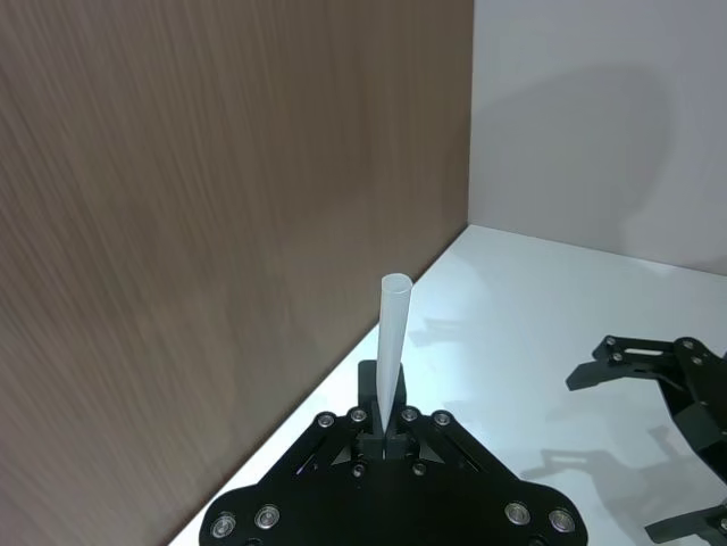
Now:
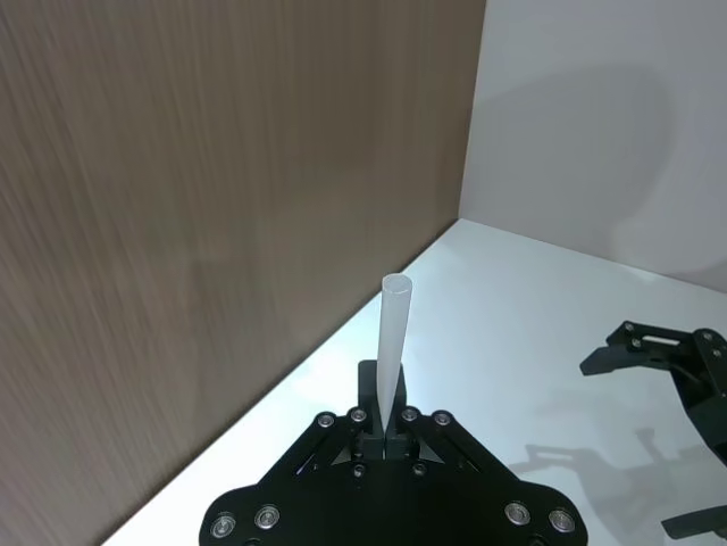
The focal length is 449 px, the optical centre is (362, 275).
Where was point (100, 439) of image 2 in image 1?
[139, 471]
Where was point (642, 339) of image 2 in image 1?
[624, 352]
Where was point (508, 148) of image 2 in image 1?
[510, 152]
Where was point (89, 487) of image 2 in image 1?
[132, 514]
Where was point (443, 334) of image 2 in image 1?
[456, 343]
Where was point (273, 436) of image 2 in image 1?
hidden
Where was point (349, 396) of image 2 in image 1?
hidden
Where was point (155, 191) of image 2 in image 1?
[168, 246]
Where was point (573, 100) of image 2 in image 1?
[569, 101]
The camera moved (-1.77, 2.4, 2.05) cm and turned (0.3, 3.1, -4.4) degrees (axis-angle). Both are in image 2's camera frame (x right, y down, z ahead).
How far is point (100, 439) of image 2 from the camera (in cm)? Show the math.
In image 1: (139, 471)
Lens distortion: small
Corrected for the turn = (139, 471) rotated by (-0.3, -3.1, 4.4) degrees = (92, 461)
Parallax in y = 461 − 439 = 22 px
Pixels from centre = 461 − 275 = 186 px
Depth = (focal length × move down − pixels from centre × move ahead) ÷ parallax = (449 × 2.4 − 186 × 2.05) ÷ 22 = (1077.6 − 381.3) ÷ 22 = 696.3 ÷ 22 = 31.6 cm
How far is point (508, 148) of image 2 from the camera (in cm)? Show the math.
In image 1: (510, 152)
Lens distortion: small
Corrected for the turn = (510, 152) rotated by (-0.3, -3.1, 4.4) degrees = (492, 167)
Parallax in y = 167 − 148 = 19 px
Pixels from centre = 167 − 275 = -108 px
Depth = (focal length × move down − pixels from centre × move ahead) ÷ parallax = (449 × 2.4 − (-108) × 2.05) ÷ 19 = (1077.6 − (-221.4)) ÷ 19 = 1299 ÷ 19 = 68.4 cm
